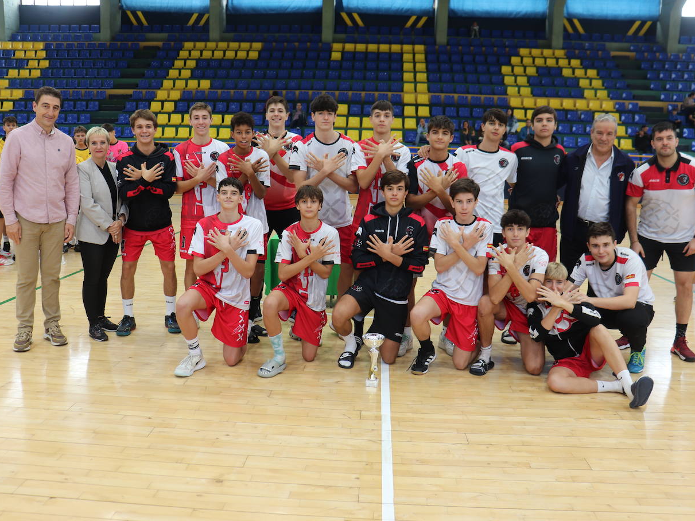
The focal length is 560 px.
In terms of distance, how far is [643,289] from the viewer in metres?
4.20

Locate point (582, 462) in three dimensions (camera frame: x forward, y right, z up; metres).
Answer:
(2.96, 1.24, -1.06)

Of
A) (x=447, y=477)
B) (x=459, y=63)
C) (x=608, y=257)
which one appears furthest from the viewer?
(x=459, y=63)

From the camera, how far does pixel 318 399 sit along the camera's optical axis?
145 inches

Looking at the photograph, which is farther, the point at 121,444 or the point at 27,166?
the point at 27,166

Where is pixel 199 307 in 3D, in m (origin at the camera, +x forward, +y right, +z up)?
(4.13, -1.10, -0.35)

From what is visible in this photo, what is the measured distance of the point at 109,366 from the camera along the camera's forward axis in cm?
412

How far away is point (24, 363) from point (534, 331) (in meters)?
3.76

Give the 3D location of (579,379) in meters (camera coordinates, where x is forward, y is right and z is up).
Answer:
(3.89, 1.60, -0.82)

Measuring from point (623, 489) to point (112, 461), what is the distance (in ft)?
8.35

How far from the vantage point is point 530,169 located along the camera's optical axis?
4.60 meters

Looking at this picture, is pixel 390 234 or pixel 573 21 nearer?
pixel 390 234

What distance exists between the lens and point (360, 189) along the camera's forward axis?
15.7 feet

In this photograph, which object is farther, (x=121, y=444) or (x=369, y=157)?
(x=369, y=157)

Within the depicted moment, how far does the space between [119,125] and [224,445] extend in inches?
648

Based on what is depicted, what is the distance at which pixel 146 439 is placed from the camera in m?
3.08

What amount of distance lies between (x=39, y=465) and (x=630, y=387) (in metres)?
3.54

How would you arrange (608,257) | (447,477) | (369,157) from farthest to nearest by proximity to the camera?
(369,157) > (608,257) > (447,477)

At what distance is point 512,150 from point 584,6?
21.2 metres

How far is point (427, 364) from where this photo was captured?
422cm

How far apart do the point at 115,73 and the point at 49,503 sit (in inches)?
830

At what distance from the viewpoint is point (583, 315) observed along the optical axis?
12.5 ft

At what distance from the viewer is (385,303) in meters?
4.26
